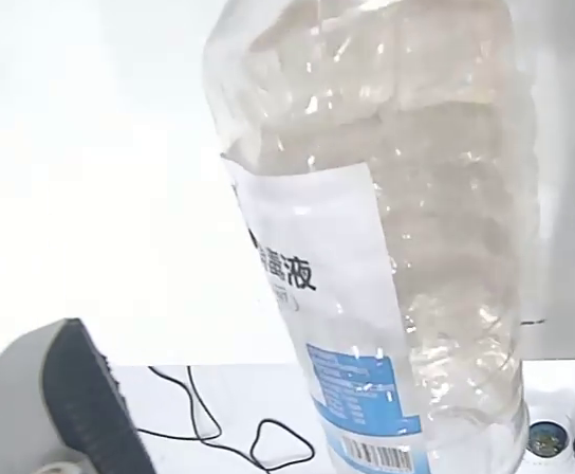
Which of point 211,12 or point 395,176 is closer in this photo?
point 395,176

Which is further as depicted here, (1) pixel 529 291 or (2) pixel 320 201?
(1) pixel 529 291

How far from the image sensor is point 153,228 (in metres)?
0.202

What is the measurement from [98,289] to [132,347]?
0.033 metres

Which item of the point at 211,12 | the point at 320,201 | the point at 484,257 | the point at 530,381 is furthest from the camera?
the point at 530,381

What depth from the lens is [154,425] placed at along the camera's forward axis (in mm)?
1285

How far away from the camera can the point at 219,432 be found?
3.971 feet

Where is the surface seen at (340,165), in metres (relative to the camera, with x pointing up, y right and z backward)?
(0.013, 0.010, -0.099)

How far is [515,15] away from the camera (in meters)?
0.131

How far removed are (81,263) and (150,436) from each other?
4.038 ft

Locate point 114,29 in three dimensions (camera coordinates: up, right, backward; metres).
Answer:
(0.061, -0.051, -0.171)

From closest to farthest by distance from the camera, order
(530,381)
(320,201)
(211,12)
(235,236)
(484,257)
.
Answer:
(320,201) < (484,257) < (211,12) < (235,236) < (530,381)

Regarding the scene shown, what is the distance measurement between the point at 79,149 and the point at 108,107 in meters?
0.022

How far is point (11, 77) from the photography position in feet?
0.628

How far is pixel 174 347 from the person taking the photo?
23.3cm

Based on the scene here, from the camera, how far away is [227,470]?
127.7cm

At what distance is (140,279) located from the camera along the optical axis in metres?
0.218

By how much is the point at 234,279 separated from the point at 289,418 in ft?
3.254

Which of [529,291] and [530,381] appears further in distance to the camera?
[530,381]

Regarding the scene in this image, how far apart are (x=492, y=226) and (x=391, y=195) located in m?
0.040

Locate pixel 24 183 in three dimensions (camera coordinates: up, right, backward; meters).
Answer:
(0.020, -0.101, -0.213)

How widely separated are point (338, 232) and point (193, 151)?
0.305ft

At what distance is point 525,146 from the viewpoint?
14.4cm
